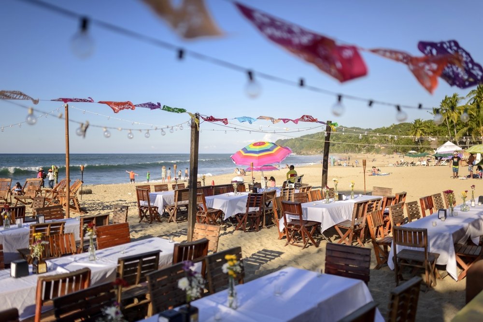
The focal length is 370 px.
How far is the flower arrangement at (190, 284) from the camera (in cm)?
270.5
